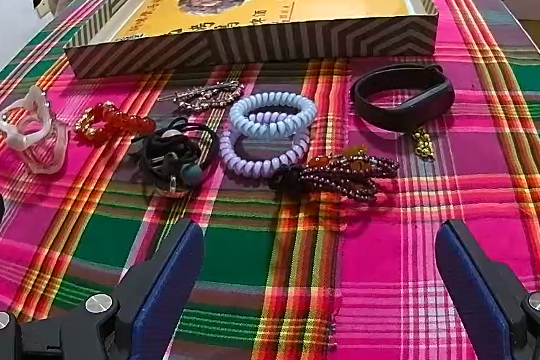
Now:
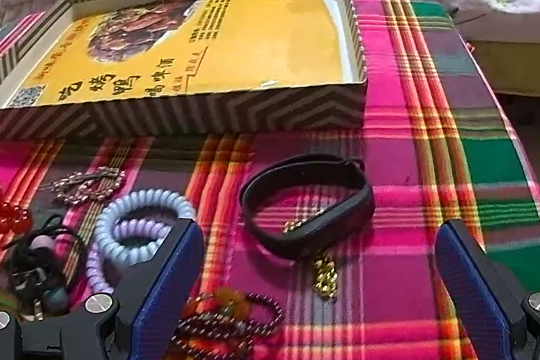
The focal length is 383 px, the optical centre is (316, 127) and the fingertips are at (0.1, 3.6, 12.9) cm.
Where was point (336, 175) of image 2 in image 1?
[421, 79]
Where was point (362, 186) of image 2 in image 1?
[443, 81]
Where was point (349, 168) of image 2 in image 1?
[431, 72]
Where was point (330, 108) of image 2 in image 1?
[409, 36]
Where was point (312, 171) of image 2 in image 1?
[401, 78]
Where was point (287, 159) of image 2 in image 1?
[382, 68]
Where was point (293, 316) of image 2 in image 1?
[403, 171]
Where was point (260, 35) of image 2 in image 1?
out of view
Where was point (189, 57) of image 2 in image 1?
[280, 9]
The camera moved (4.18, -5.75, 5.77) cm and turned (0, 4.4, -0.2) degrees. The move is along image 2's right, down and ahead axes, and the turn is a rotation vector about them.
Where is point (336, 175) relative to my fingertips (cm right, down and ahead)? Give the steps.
Match in image 1: (421, 79)
Lens distortion: small
Without the rotation = (421, 79) rotated by (0, -4.4, 0.2) degrees = (390, 80)
Disparity in y = 80 - 175 = -95 px
Pixels from centre = 80 - 127 = -47 px
Depth = (focal length * move down - pixels from centre * move ahead) / disparity = (383 * (-5.75) - (-47) * 5.77) / (-95) = (-2202.25 - (-271.19)) / (-95) = -1931.06 / (-95) = 20.3 cm
Right of the camera = (x - centre x) * depth / focal length = (336 - 316) * 20.3 / 383 = 1.1 cm
Down from the camera = (y - centre y) * depth / focal length = (175 - 127) * 20.3 / 383 = 2.5 cm
Offset = (right, down, depth) - fingertips = (1.1, 2.5, 20.3) - (0.1, 3.6, 12.9) = (1.0, -1.1, 7.4) cm
Between the fingers? no
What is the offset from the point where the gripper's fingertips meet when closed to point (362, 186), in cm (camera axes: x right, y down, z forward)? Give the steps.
Match in image 1: (443, 81)
Lens distortion: small
Without the rotation = (443, 81) rotated by (0, -4.4, 0.2) degrees = (411, 82)
Disparity in y = 82 - 186 = -104 px
Pixels from centre = 82 - 127 = -45 px
Depth = (focal length * move down - pixels from centre * move ahead) / disparity = (383 * (-5.75) - (-45) * 5.77) / (-104) = (-2202.25 - (-259.65)) / (-104) = -1942.6 / (-104) = 18.7 cm
Right of the camera = (x - centre x) * depth / focal length = (362 - 316) * 18.7 / 383 = 2.2 cm
Down from the camera = (y - centre y) * depth / focal length = (186 - 127) * 18.7 / 383 = 2.9 cm
Offset = (right, down, depth) - fingertips = (2.2, 2.9, 18.7) - (0.1, 3.6, 12.9) = (2.1, -0.7, 5.8) cm
Between the fingers? no
